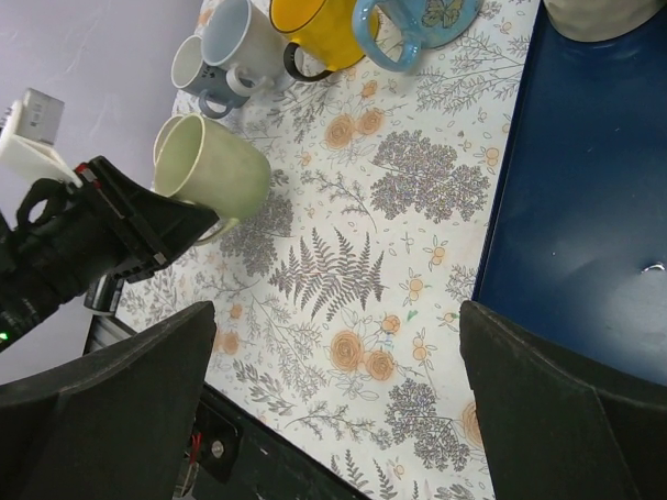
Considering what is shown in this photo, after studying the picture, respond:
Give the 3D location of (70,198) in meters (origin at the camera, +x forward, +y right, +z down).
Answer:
(0.327, -0.198, -0.039)

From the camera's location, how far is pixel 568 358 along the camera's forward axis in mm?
92

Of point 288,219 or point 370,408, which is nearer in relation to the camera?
point 370,408

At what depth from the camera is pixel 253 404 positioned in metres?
0.490

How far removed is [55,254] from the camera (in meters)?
0.302

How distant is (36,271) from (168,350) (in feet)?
0.791

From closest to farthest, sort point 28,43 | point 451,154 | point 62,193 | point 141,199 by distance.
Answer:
point 62,193 < point 141,199 < point 451,154 < point 28,43

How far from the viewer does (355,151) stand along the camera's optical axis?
0.463m

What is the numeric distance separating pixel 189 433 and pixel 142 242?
0.252 meters

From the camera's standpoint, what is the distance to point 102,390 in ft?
0.265

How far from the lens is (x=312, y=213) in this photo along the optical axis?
486 millimetres

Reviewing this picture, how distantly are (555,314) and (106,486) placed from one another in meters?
0.313

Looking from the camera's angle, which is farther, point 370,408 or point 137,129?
point 137,129

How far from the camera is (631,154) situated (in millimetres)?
304

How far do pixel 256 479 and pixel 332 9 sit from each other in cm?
49.5

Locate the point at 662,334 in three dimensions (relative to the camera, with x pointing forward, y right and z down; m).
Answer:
(0.274, 0.214, 0.055)

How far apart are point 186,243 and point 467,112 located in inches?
10.98

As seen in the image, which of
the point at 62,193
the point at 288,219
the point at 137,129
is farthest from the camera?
the point at 137,129

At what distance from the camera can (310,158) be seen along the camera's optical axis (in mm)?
503

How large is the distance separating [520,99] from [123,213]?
33.4 centimetres

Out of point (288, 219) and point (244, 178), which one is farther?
point (288, 219)

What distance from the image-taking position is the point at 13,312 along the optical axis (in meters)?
0.279

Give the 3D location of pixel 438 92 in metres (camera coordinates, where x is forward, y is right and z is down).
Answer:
(0.412, 0.101, -0.150)
